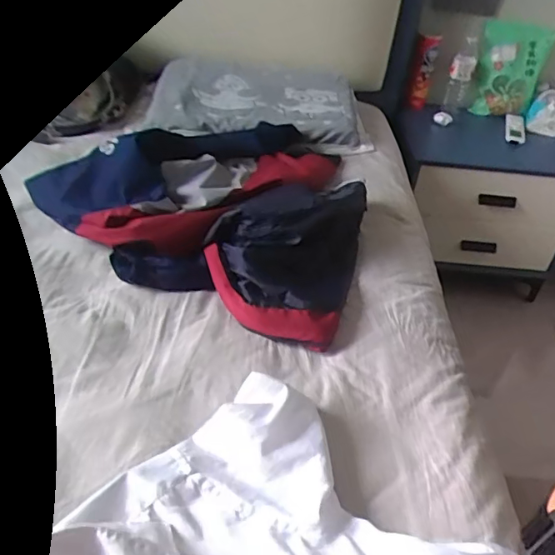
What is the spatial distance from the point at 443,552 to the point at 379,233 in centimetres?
63.4

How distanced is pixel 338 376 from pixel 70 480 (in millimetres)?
351

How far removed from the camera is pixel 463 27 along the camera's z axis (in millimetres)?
1583

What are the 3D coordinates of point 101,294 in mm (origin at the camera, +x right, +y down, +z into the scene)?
(-275, 27, 835)

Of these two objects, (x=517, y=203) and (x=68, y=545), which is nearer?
(x=68, y=545)

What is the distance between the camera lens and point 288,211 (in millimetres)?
864

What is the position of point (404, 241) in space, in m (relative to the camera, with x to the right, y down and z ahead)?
(0.243, -0.069, 1.022)

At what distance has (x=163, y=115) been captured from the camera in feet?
3.944

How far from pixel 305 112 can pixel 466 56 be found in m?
0.536

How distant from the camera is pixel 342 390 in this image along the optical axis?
70.5 centimetres

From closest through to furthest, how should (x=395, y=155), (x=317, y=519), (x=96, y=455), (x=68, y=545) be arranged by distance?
(x=68, y=545), (x=317, y=519), (x=96, y=455), (x=395, y=155)

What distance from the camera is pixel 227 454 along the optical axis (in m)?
0.595

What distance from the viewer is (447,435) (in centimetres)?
65.3

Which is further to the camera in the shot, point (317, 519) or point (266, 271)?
point (266, 271)

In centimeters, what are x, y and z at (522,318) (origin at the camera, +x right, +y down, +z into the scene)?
(73.2, 12.3, 160.2)

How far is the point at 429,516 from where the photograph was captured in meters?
0.560

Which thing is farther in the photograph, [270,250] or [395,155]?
[395,155]

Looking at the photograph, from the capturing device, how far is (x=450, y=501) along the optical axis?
0.578m

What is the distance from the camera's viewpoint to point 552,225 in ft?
4.899

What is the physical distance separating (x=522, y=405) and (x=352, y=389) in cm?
89.6

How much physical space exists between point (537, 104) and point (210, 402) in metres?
1.373

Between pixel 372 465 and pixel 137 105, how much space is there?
1.137 m

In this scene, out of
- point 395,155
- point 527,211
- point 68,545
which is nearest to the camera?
point 68,545
